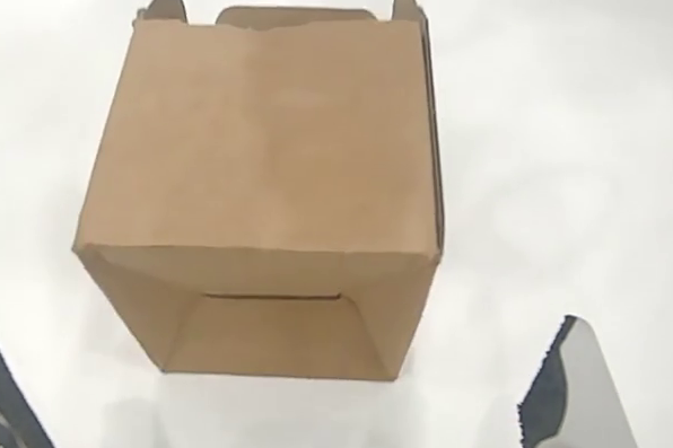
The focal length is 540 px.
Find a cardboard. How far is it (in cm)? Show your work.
Location: (260, 225)
Endpoints: (90, 178), (440, 178)
Size in the image = 440 - 90 = 350 px
Actual size ≈ 7.9 cm
Distance from the camera = focal length × actual size / size in the image = 540 × 7.9 / 350 = 12.2 cm
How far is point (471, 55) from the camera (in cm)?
26.2
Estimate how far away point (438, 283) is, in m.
0.201
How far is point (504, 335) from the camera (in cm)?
19.0
